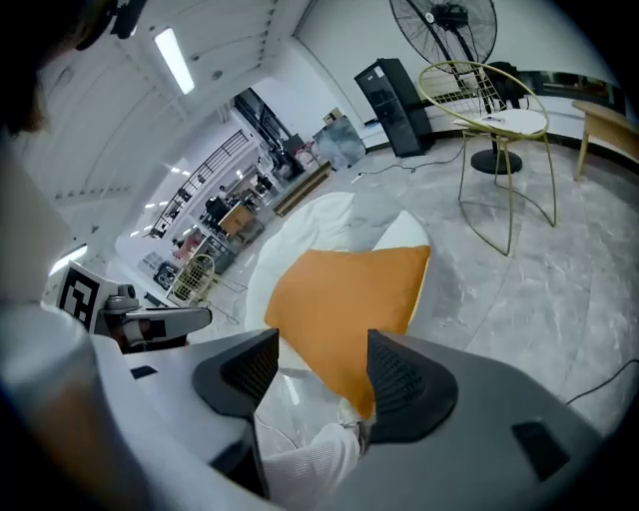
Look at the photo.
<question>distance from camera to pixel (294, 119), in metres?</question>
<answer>2.982 m</answer>
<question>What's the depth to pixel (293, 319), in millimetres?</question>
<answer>443 mm</answer>
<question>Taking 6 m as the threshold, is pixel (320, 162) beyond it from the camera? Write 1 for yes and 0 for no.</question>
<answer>0</answer>
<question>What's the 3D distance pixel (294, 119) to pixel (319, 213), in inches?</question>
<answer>154.9 in</answer>
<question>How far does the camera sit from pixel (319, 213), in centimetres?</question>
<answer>84.2 cm</answer>
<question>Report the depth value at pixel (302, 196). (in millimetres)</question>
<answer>2769 mm</answer>
